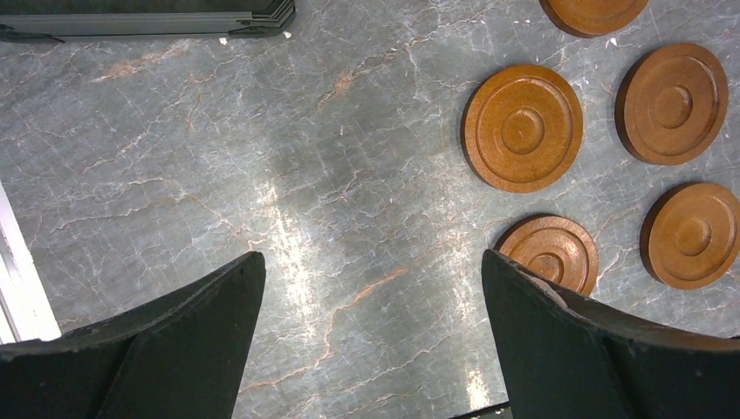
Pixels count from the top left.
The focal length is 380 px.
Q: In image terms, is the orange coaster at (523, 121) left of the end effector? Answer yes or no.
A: No.
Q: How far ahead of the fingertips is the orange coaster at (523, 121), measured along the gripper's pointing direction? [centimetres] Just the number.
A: 18.7
